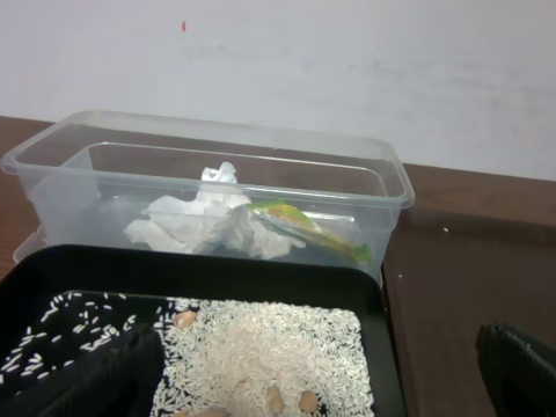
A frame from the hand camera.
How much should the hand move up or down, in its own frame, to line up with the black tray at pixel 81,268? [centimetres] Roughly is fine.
10 centimetres down
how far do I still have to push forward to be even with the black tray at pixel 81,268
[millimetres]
about 176 millimetres
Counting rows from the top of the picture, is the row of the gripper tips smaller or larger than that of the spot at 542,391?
smaller
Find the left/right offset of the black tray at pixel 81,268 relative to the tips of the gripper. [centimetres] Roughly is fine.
19 centimetres to the left
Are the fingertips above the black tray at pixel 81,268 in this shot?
no
